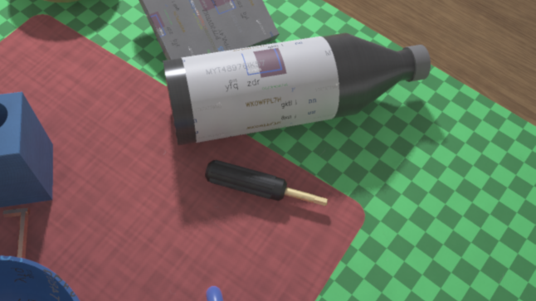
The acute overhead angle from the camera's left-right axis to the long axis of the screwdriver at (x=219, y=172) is 15°.
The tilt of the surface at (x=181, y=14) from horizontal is 23°.
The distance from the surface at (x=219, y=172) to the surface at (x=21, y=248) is 15.9 cm.
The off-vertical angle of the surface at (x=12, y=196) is 0°.
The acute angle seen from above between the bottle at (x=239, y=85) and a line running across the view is 14°.
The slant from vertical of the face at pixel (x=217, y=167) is 84°.
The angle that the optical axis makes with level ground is 59°.
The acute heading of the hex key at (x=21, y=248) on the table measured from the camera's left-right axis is 81°.
